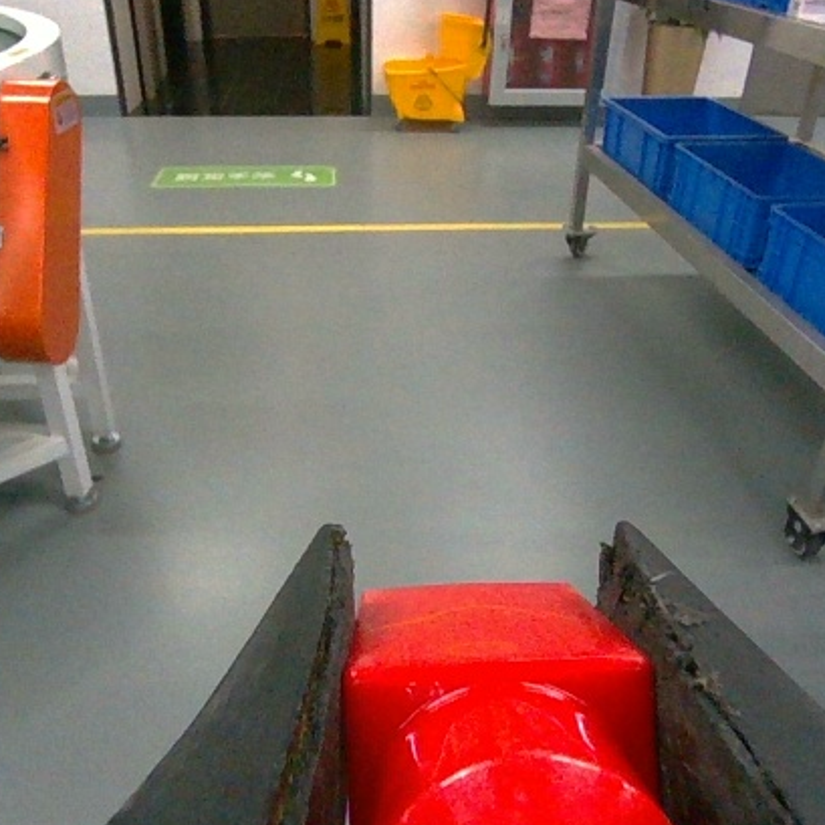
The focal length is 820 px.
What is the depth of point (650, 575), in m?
0.09
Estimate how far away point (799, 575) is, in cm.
152.1
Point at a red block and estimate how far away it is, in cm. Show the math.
Pixel: (499, 700)
Edge pixels: (345, 717), (654, 717)
Size in pixels = 654 - 345 = 309 px
True size ≈ 3.1 cm
Distance from the camera = focal length × true size / size in pixels = 820 × 3.1 / 309 = 8.2 cm
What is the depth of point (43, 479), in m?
1.73
